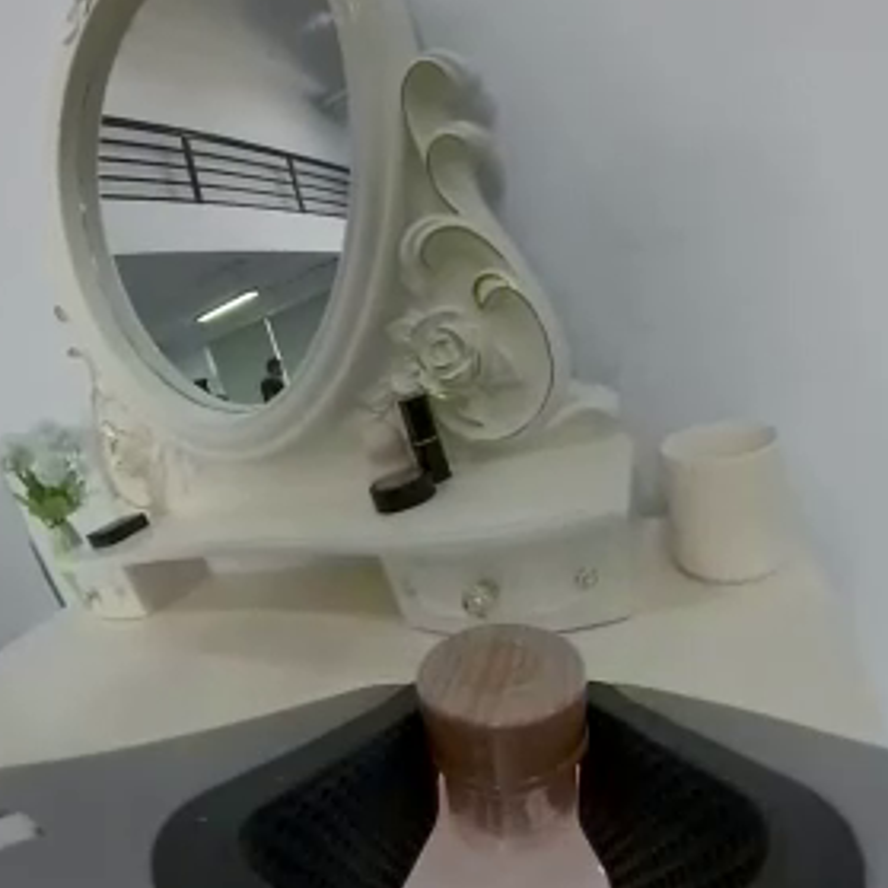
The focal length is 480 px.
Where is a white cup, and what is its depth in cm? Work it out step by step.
Location: (720, 504)
Edges: (666, 510), (783, 497)
Span in pixels = √((783 - 666)² + (510 - 497)²) = 118 px
True span ≈ 8.0 cm
Distance = focal length · true span / span in pixels = 480 · 8.0 / 118 = 32.5 cm
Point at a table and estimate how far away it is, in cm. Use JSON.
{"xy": [128, 695], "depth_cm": 33.9}
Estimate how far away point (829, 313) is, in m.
0.338
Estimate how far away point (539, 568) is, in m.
0.296
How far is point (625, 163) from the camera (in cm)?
33.4
